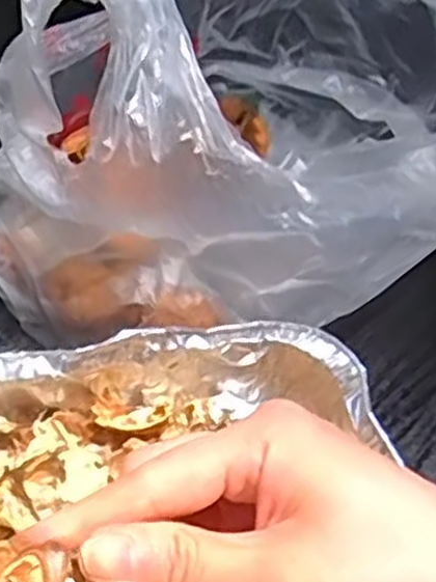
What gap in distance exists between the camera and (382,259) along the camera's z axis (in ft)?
1.104

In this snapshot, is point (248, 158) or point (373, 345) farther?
point (373, 345)

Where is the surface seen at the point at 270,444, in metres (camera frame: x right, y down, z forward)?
(0.015, 0.043, 0.221)

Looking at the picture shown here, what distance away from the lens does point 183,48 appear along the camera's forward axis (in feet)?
0.905

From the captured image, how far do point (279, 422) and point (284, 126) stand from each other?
0.261 meters

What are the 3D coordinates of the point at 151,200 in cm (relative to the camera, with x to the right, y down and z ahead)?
(-2.3, -3.0, 27.1)

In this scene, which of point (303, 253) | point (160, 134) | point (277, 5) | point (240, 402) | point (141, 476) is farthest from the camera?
point (277, 5)

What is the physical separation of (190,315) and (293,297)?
42 mm

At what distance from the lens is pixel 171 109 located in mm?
269

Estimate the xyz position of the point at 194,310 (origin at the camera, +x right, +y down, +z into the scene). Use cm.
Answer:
(-1.0, 0.8, 32.9)

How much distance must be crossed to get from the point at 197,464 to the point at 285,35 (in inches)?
10.82

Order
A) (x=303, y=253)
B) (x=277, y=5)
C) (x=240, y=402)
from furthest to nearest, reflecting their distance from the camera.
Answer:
(x=277, y=5), (x=240, y=402), (x=303, y=253)

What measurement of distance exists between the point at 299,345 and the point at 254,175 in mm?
79

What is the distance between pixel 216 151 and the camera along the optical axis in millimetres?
271

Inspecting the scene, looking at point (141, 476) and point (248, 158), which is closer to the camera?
point (141, 476)

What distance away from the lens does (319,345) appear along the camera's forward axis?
321 mm

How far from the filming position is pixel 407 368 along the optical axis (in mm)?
360

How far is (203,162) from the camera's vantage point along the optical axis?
0.874 ft

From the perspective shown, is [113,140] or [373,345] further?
[373,345]

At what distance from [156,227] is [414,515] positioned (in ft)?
0.422

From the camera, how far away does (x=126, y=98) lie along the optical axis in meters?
0.267

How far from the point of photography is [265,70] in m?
0.438
